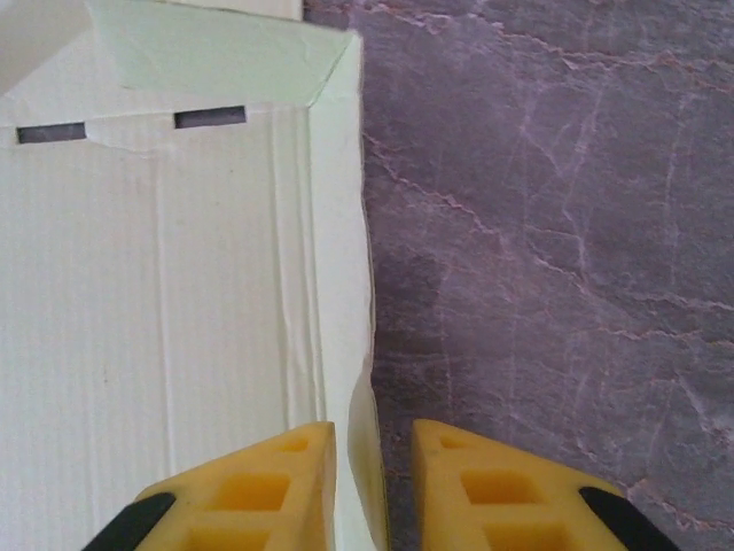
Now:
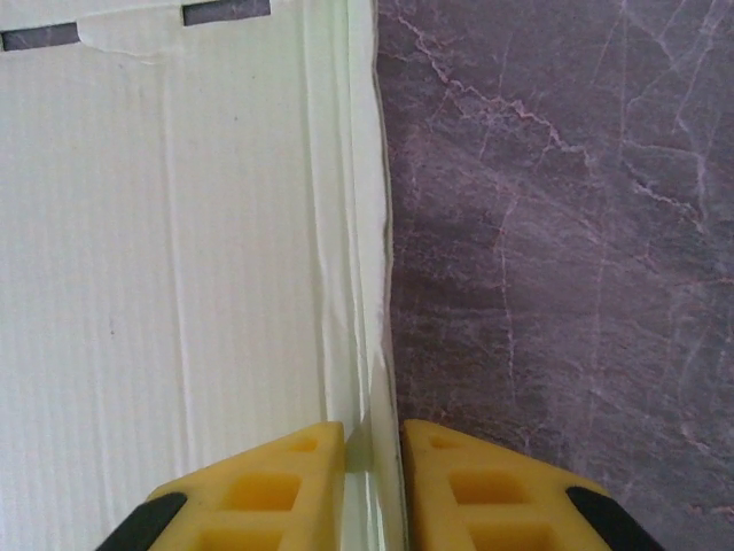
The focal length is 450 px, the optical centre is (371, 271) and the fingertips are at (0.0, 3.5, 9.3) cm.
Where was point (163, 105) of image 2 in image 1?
[156, 190]
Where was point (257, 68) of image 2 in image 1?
[235, 163]
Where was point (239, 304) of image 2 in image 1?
[218, 355]
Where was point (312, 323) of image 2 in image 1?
[278, 369]
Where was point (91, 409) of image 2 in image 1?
[83, 448]
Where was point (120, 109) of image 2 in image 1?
[119, 193]
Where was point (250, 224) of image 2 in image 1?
[229, 288]
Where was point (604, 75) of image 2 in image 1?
[511, 178]
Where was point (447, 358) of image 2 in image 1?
[400, 394]
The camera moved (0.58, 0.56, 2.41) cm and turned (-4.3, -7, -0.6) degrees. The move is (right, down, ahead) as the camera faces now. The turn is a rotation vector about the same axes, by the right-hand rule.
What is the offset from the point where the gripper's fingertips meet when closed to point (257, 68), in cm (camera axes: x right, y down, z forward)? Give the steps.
Match in image 1: (235, 163)
Lens distortion: small
With the camera's turn undone = (235, 163) rotated by (4.3, 7, 0.6) degrees = (292, 129)
Disparity in y = 129 − 68 = 61 px
Pixels from centre = 129 − 271 = -142 px
Depth = (focal length × move down − pixels from centre × move ahead) / disparity = (450 × 0.56 − (-142) × 2.41) / 61 = (252 − (-342.22)) / 61 = 594.22 / 61 = 9.7 cm
Right of the camera = (x − centre x) × depth / focal length = (257 − 371) × 9.7 / 450 = -2.5 cm
Down from the camera = (y − centre y) × depth / focal length = (68 − 271) × 9.7 / 450 = -4.4 cm
Offset = (right, down, depth) − fingertips = (-2.5, -4.4, 9.7) − (0.0, 3.5, 9.3) = (-2.5, -7.9, 0.4) cm
If I closed now, would that point be between the fingertips? no
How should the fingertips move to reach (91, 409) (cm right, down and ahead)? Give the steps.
Match in image 1: (83, 448)
Lens distortion: small
With the camera's turn undone = (83, 448) rotated by (4.3, 7, 0.6) degrees = (160, 398)
Disparity in x = 160 − 91 = 69 px
Pixels from centre = 160 − 371 = -211 px
Depth = (focal length × move right − pixels from centre × move ahead) / disparity = (450 × 0.58 − (-211) × 2.41) / 69 = (261 − (-508.51)) / 69 = 769.51 / 69 = 11.2 cm
Right of the camera = (x − centre x) × depth / focal length = (91 − 371) × 11.2 / 450 = -7.0 cm
Down from the camera = (y − centre y) × depth / focal length = (409 − 271) × 11.2 / 450 = 3.4 cm
Offset = (right, down, depth) − fingertips = (-7.0, 3.4, 11.2) − (0.0, 3.5, 9.3) = (-7.0, -0.1, 1.9) cm
If I closed now, would that point be between the fingertips? no
